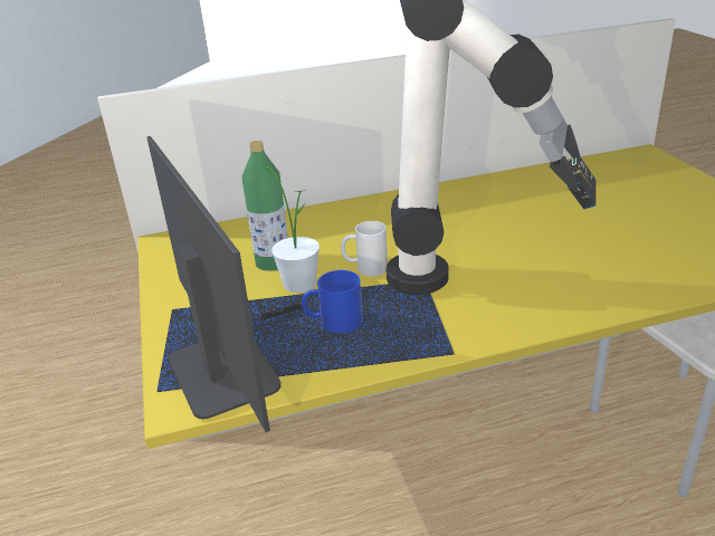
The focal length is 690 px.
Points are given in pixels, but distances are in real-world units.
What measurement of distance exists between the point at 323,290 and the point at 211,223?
42.7 centimetres

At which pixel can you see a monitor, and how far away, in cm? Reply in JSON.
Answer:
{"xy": [211, 307], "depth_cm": 122.4}

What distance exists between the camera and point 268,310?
1.52m

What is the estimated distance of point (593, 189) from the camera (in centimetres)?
147.5

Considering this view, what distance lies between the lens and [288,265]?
1525mm

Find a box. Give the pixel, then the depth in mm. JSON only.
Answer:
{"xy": [583, 183], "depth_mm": 1432}

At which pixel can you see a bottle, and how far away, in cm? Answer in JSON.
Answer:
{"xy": [264, 207], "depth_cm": 157.8}

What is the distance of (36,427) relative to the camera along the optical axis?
235.8cm

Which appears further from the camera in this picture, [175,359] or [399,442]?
[399,442]

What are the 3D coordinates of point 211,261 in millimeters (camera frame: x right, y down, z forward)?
(-232, -10, 1094)

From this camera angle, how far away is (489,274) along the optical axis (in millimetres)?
1598

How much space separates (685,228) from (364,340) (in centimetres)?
90.2

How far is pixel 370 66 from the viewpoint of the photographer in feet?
5.95

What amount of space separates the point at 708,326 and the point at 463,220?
0.73 m

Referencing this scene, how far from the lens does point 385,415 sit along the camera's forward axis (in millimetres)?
2305

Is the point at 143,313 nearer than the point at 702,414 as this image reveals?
Yes

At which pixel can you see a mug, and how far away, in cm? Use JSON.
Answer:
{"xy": [337, 305], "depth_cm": 139.6}

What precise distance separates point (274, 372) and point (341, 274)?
0.26 meters

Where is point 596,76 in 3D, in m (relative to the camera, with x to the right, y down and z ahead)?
(0.701, -0.563, 2.021)

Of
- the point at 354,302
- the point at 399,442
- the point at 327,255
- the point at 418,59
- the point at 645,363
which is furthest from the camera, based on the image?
the point at 645,363

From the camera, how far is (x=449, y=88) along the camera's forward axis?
1.91 metres
